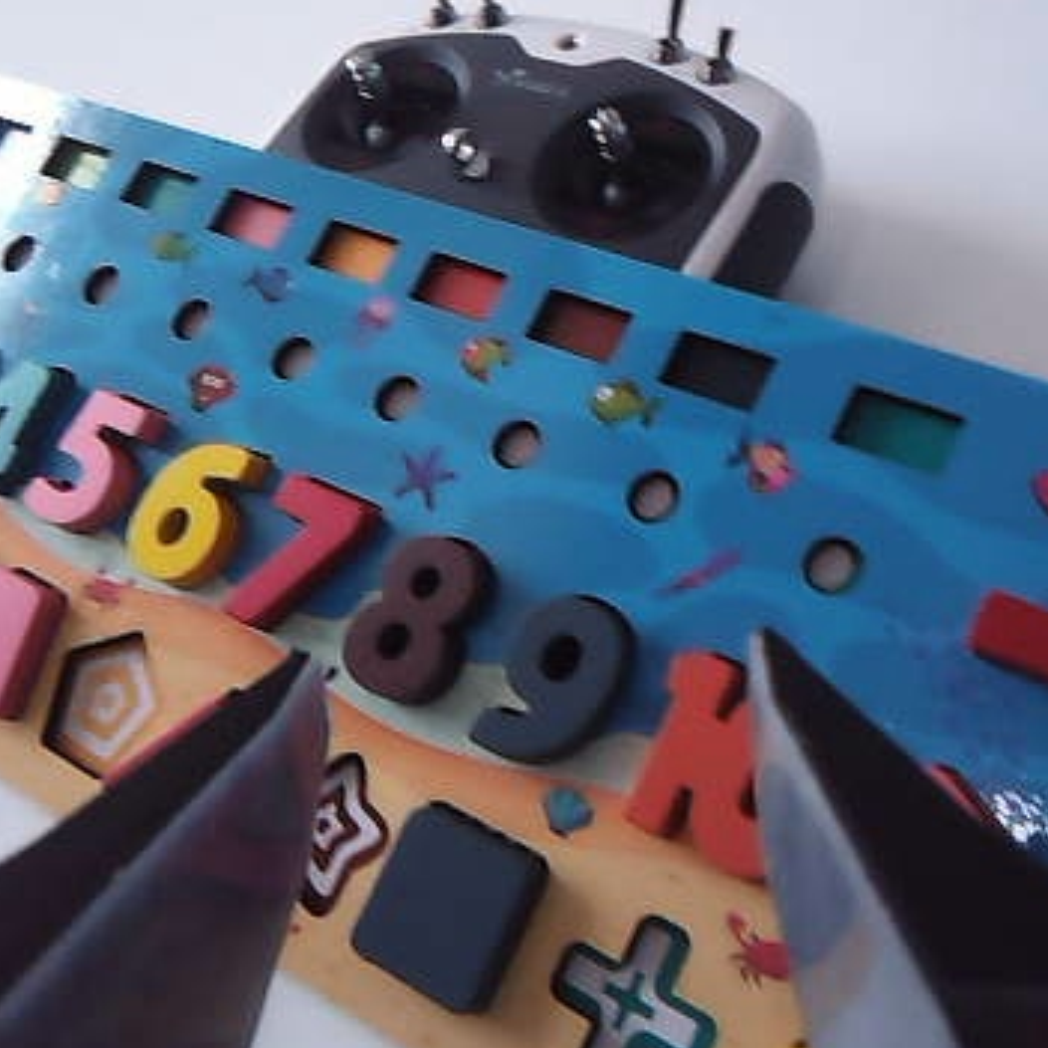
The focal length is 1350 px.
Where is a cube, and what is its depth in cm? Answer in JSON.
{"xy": [452, 897], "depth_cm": 27.8}
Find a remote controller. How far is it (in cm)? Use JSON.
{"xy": [556, 147], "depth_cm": 37.5}
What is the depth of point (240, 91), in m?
0.534
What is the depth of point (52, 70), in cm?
57.2
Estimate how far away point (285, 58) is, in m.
0.542
